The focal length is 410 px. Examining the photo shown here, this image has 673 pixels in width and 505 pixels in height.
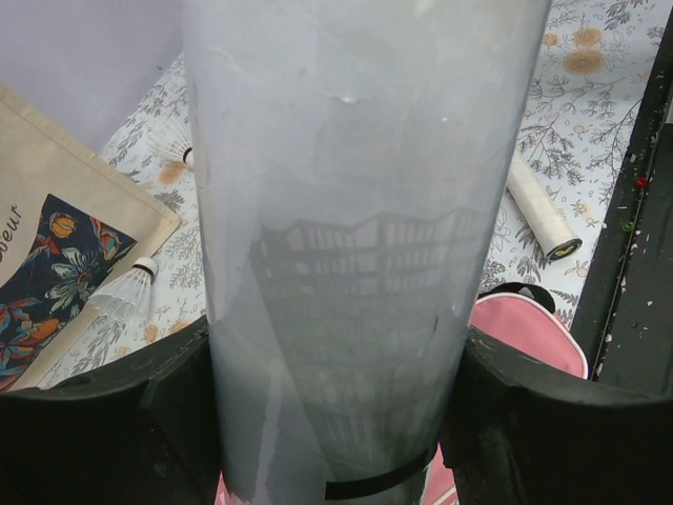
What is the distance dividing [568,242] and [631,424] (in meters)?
0.331

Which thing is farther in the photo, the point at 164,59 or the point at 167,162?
the point at 164,59

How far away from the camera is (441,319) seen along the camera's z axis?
79mm

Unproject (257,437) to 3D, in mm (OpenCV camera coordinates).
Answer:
(-17, 39, 88)

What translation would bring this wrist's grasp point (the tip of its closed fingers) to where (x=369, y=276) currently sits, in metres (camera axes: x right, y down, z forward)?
(0.007, -0.016, -0.081)

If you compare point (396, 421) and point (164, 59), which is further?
point (164, 59)

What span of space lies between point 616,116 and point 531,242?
166 millimetres

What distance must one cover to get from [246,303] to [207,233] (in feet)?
0.050

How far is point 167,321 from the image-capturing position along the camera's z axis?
457 mm

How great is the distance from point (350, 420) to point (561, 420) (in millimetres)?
38

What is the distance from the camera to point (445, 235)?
0.070m

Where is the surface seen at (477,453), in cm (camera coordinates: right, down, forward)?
(3.3, 4.7, 9.6)

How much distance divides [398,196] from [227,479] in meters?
0.090

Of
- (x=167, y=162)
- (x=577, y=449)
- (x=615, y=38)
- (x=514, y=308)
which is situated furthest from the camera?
(x=167, y=162)

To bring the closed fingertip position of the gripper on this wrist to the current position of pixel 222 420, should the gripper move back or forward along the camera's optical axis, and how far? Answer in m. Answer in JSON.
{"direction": "back", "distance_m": 0.048}

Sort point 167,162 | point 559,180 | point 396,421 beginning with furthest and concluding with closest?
point 167,162
point 559,180
point 396,421

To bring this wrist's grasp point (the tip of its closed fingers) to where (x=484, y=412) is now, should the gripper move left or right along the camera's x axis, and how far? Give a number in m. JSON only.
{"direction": "right", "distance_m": 0.035}

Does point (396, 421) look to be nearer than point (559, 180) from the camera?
Yes

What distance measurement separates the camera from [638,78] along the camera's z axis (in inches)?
16.39

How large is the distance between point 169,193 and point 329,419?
54.3cm

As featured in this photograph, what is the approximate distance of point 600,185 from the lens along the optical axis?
1.233ft

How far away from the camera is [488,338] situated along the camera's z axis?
0.350 feet

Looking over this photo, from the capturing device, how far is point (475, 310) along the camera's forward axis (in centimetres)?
33.8

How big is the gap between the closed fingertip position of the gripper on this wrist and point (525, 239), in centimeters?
28.6

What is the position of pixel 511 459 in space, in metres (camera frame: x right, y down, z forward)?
(0.033, 0.039, 0.078)

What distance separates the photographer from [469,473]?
0.103 m

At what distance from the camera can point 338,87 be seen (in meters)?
0.056
